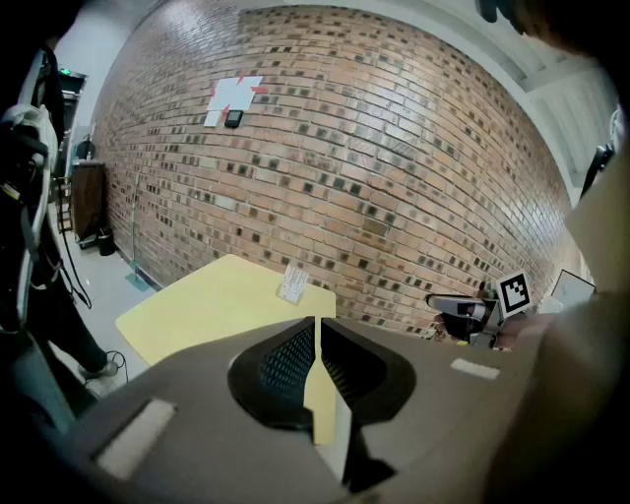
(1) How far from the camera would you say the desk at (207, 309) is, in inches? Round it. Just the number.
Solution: 15
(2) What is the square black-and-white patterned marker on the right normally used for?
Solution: Visual tracking or locating by cameras
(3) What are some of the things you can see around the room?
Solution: Brick wall, yellow surface, papers on the wall, black-and-white marker, cables, part of a person
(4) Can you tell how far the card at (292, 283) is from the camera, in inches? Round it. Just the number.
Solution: 23
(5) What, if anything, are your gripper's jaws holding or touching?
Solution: A thin, pale yellow, flat piece
